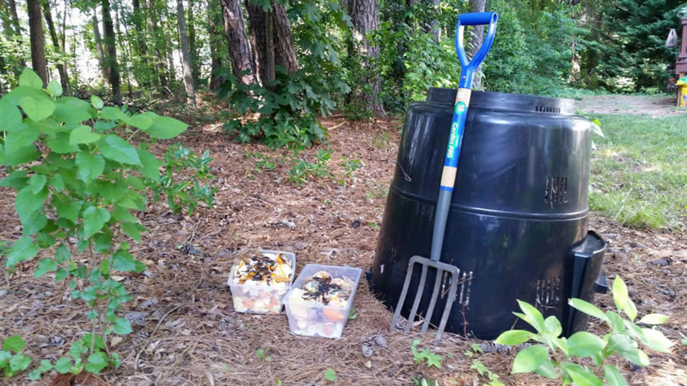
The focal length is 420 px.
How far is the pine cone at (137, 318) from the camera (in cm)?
188.4
